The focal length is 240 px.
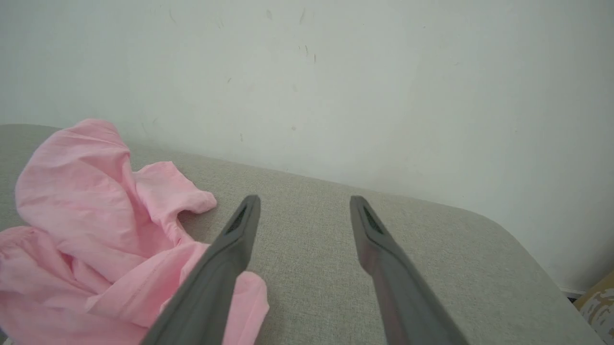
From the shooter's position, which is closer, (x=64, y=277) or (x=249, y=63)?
(x=64, y=277)

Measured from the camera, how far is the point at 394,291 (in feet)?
0.219

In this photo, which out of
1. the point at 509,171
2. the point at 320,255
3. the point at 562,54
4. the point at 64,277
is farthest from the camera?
the point at 509,171

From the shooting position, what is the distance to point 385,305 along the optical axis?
0.071 metres

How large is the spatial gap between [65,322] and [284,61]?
1.594 feet

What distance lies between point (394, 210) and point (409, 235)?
0.061 metres

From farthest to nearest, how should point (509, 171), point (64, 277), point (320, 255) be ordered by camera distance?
point (509, 171), point (320, 255), point (64, 277)

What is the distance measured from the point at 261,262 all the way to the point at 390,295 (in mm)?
193

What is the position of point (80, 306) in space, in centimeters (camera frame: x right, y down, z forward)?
(-15.2, 7.8, 15.0)

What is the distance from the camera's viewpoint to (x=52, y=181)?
0.220m

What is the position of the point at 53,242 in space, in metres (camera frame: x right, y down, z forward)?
(-0.205, 0.043, 0.181)

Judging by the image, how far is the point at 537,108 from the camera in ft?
1.404

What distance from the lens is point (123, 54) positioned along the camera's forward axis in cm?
51.7

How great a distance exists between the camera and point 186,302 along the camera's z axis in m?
0.061

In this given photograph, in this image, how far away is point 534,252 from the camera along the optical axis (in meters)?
0.579

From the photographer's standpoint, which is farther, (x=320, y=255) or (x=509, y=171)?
(x=509, y=171)

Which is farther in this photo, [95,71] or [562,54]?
[95,71]

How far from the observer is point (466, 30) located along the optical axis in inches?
15.46

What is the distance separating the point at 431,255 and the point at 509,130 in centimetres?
35.8

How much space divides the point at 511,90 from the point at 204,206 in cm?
55.9

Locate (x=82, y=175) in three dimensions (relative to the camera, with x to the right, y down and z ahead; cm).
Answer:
(-23.0, -1.5, 23.3)

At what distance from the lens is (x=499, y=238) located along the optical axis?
36.1 cm

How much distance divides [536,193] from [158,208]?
2.337 feet
